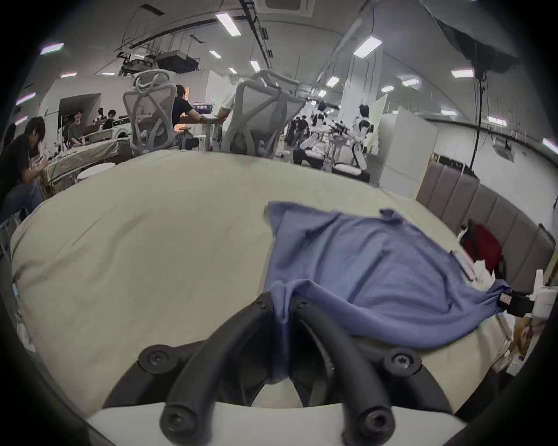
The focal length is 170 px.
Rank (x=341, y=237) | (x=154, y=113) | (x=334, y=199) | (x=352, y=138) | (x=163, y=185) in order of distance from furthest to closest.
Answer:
(x=352, y=138) > (x=154, y=113) > (x=334, y=199) > (x=163, y=185) > (x=341, y=237)

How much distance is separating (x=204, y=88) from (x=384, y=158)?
6.36m

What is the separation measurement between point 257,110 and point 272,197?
729mm

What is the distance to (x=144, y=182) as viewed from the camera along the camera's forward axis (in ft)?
1.37

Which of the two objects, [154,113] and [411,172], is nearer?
[154,113]

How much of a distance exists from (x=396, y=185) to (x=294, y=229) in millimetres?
3293

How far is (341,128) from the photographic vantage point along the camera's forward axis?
7.675ft

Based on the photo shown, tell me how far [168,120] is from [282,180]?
4.009ft

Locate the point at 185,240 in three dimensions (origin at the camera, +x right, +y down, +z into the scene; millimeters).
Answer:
(-159, 28, 251)

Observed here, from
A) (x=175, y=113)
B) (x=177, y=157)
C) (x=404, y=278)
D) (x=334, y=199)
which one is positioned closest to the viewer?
(x=404, y=278)

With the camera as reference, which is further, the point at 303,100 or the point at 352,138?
the point at 352,138

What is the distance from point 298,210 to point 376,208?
1.341 ft

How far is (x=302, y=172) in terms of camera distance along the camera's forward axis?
32.09 inches

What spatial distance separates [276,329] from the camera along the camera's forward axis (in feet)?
0.29

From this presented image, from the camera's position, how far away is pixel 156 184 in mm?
414

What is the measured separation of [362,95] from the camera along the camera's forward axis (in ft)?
12.98

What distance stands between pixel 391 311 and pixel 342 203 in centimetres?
42.3

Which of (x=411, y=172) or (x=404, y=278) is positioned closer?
(x=404, y=278)

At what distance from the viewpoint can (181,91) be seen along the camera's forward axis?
113.4cm

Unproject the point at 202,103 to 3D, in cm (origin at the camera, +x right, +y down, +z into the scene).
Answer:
(-94.2, -146.2, 152.5)

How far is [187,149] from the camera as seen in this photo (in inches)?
56.16

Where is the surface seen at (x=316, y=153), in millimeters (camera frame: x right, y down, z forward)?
(818, -1586, 3447)

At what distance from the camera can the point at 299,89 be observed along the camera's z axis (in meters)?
0.86
